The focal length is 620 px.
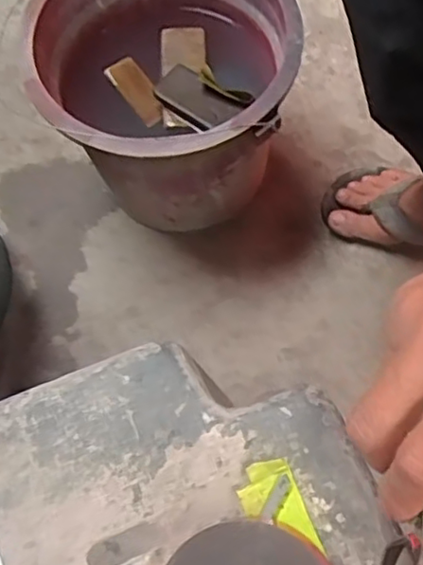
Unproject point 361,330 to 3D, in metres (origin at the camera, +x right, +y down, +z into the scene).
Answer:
(0.178, 0.057, 0.723)

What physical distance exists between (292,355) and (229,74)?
12.61 inches

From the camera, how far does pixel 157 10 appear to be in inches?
28.51

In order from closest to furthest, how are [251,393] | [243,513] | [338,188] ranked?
[243,513]
[251,393]
[338,188]

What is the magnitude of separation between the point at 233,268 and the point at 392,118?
321 mm

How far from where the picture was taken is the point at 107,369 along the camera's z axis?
12.11 inches

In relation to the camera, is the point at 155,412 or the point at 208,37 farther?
the point at 208,37

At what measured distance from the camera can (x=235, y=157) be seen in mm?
653

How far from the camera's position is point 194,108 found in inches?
26.23

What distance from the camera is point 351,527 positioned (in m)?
0.273

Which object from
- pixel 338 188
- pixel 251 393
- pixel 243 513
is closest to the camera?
pixel 243 513

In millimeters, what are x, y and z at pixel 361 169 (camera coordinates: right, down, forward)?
(190, -143, 782)

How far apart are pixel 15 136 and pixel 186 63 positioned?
0.893ft

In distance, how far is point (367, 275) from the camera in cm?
73.5

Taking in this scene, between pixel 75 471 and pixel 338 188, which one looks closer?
pixel 75 471

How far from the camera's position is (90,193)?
0.807 meters

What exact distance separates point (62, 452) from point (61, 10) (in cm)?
53.1

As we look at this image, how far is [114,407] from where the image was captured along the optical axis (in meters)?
0.301

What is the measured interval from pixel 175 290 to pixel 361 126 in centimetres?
33.3

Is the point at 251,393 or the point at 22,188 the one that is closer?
the point at 251,393

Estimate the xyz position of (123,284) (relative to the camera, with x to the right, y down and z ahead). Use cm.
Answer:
(-10.5, 0.4, 75.9)

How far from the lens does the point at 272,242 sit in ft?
2.506

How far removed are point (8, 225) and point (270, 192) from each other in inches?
12.93
